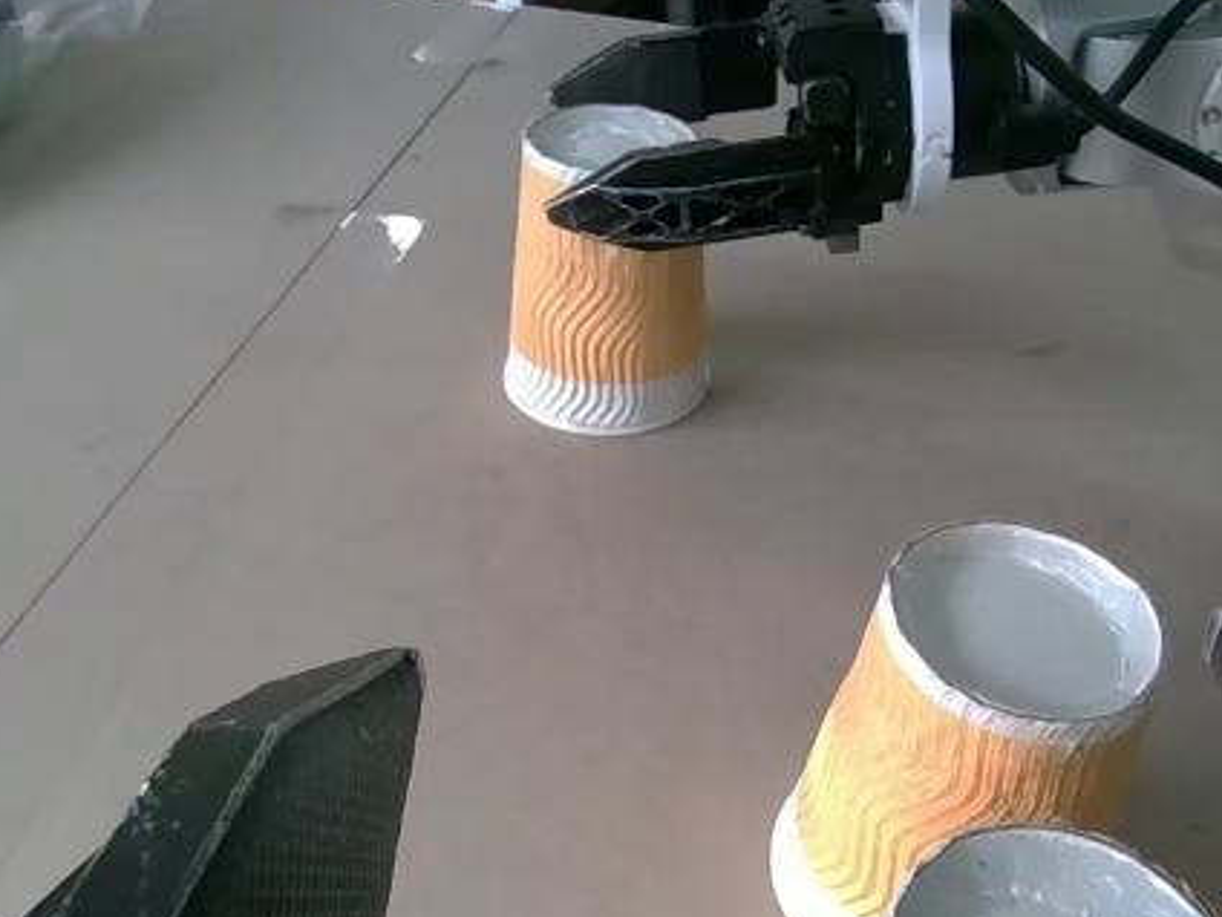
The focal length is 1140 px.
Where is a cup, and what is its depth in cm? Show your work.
Position in the image: (992, 699)
Edge pixels: (833, 701), (1112, 826)
Apparent size = √((1112 − 833)² + (826 − 701)²) = 306 px
True size ≈ 5.9 cm
Depth = focal length × true size ÷ apparent size = 1140 × 5.9 ÷ 306 = 22.0 cm
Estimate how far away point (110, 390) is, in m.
0.367
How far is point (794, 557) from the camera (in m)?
0.339
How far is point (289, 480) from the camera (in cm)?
34.4
